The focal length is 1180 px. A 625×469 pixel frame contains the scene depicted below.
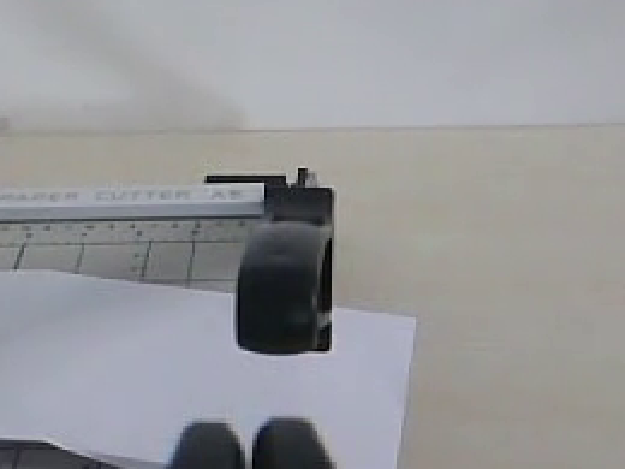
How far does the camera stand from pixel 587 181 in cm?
64.8

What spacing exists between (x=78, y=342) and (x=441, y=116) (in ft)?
0.997

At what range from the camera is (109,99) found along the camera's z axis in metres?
0.704

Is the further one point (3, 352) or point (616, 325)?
point (616, 325)

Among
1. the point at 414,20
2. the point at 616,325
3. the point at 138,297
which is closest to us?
the point at 138,297

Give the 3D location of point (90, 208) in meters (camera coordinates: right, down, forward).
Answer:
(-0.105, -0.012, 0.556)

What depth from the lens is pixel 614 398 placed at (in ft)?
1.652

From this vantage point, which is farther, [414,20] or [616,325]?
[414,20]

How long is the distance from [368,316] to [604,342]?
11.1 centimetres

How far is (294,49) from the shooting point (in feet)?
2.228

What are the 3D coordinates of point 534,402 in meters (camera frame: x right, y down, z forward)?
(0.091, 0.069, 0.502)

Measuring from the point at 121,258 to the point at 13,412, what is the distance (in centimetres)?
10.5

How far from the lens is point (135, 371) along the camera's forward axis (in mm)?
463

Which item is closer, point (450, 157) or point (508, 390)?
point (508, 390)

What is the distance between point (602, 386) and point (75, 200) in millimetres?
251

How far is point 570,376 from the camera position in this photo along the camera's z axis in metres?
0.514

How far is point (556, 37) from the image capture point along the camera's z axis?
669 millimetres

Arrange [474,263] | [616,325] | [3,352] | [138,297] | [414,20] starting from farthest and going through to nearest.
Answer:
1. [414,20]
2. [474,263]
3. [616,325]
4. [138,297]
5. [3,352]

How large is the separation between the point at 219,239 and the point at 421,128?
205 millimetres

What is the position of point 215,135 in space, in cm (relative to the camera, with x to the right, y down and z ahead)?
(-5.8, -5.9, 70.5)

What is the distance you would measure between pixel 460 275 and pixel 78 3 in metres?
0.270

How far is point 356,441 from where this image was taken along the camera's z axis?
43.0cm

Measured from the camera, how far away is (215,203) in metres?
0.554
